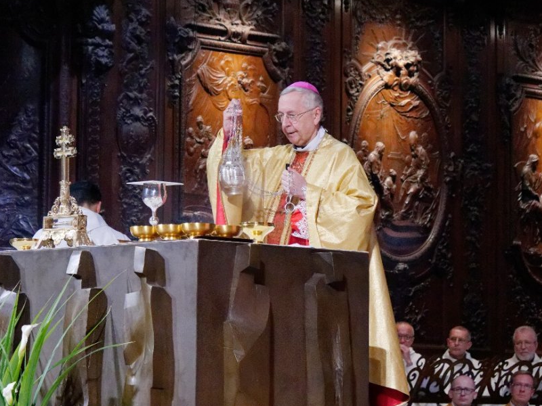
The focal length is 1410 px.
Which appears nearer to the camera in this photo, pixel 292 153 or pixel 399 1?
pixel 292 153

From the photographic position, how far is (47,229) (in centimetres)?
562

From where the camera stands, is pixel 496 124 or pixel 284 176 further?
pixel 496 124

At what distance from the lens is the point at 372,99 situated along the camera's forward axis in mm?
12022

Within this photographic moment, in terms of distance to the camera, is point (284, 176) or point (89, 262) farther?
point (284, 176)

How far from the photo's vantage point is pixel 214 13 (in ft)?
36.2

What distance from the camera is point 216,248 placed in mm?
4345

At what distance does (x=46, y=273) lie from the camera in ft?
16.0

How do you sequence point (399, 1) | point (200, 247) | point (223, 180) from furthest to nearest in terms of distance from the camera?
point (399, 1) → point (223, 180) → point (200, 247)

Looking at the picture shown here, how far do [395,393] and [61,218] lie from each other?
1535 mm

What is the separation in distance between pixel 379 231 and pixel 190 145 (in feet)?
6.72

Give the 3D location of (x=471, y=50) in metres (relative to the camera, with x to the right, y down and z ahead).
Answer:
(1.81, -1.38, 12.70)

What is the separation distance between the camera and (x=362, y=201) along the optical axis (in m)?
6.06

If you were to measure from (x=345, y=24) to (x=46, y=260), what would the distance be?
24.0 ft

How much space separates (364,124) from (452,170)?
1.02m

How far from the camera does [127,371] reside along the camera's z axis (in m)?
4.49

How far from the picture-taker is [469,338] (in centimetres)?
1130

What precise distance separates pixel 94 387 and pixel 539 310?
28.9 feet

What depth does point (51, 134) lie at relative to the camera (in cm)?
1021

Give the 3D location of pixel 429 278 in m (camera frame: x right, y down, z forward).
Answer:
(1.37, 0.65, 12.24)

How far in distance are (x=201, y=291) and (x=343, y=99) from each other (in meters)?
7.62

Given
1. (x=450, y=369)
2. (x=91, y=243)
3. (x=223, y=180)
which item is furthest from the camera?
(x=450, y=369)

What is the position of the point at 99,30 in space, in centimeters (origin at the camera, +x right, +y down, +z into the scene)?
(-123, -124, 1014)
